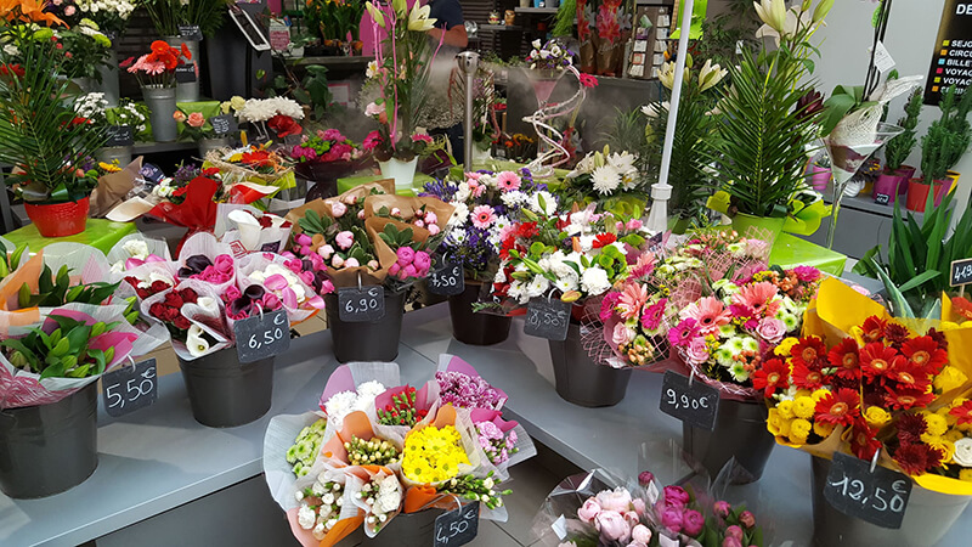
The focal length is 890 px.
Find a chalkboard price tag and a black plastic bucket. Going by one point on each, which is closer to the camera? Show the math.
Chalkboard price tag: pixel (868, 491), depth: about 138.9 cm
Black plastic bucket: pixel (733, 440), depth: about 163.6 cm
Comparison: 138.9 < 163.6
Closer: chalkboard price tag
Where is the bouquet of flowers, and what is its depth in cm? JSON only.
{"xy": [482, 215], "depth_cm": 211.7}
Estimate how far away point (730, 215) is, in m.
2.241
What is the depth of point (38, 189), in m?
2.473
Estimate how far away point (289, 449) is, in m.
1.697
